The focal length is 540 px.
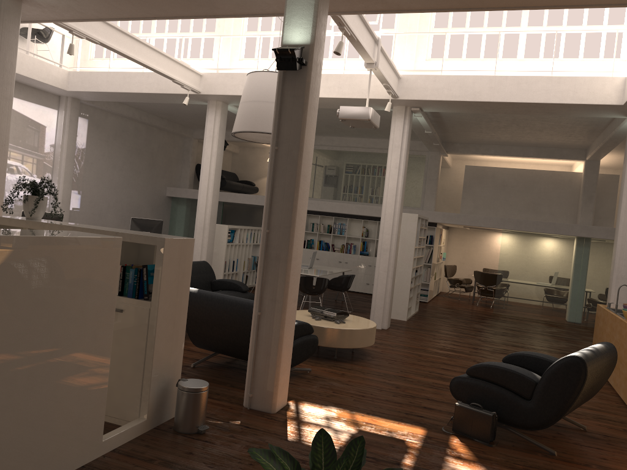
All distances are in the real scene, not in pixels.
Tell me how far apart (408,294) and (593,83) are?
6.26 m

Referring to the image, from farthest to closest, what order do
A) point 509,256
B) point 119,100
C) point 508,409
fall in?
point 509,256 → point 119,100 → point 508,409

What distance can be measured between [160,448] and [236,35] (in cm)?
1139

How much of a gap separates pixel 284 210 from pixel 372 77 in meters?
6.46

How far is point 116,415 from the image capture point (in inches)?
213

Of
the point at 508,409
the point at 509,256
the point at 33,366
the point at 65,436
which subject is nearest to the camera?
the point at 33,366

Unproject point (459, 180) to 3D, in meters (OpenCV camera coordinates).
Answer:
(5.83, -2.19, 21.69)

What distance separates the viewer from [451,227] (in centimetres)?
2176

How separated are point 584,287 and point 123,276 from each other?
14.7 m

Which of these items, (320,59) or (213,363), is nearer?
(320,59)

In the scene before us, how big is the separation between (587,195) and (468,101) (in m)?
7.76

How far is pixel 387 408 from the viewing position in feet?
22.3

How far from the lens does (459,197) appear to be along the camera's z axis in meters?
21.7

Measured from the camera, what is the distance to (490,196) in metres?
18.1

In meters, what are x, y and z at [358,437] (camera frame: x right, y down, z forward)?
(0.28, 1.26, 3.37)

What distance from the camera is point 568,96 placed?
10.3 m

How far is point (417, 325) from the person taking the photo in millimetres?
13122

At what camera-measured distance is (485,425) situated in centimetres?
597

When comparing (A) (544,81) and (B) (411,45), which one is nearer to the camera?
(A) (544,81)

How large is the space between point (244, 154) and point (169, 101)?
10.5 m

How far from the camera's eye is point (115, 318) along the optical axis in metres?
5.44

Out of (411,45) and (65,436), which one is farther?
(411,45)

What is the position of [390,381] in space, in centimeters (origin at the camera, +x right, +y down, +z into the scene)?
(114, 217, 802)
